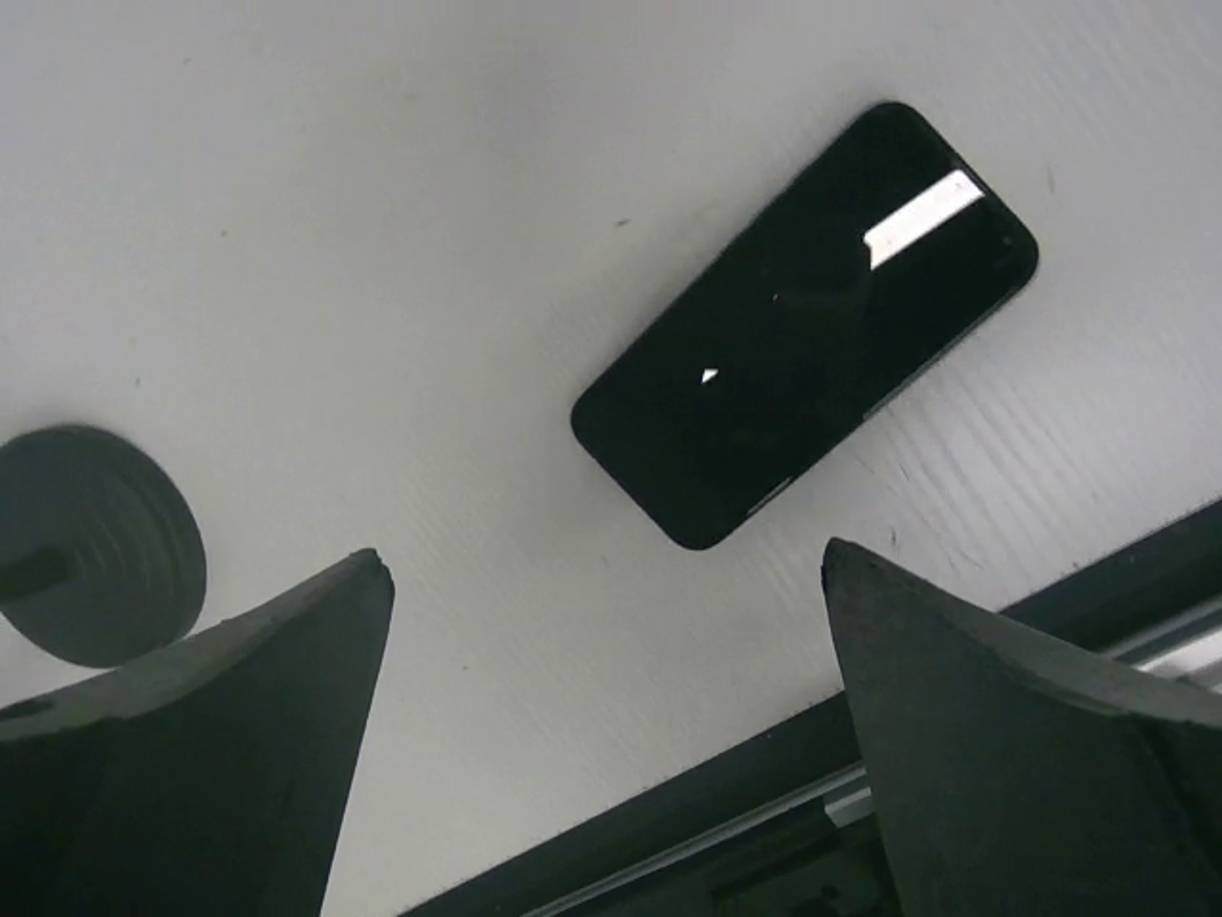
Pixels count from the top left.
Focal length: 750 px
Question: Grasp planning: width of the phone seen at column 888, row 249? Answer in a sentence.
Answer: The span of the phone seen at column 888, row 249 from edge to edge is 68 millimeters.

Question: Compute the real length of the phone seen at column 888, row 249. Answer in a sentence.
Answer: Judging from the image, the phone seen at column 888, row 249 is about 143 millimeters long.

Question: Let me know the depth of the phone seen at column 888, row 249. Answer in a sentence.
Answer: The range from the camera to the phone seen at column 888, row 249 is 220 millimeters.

